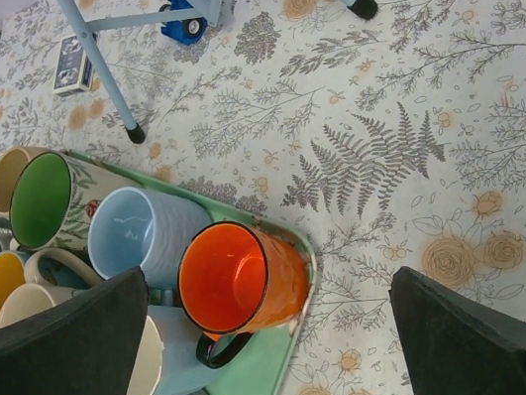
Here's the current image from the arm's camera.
gap fingertips the orange mug at (241, 268) = 27.1 cm
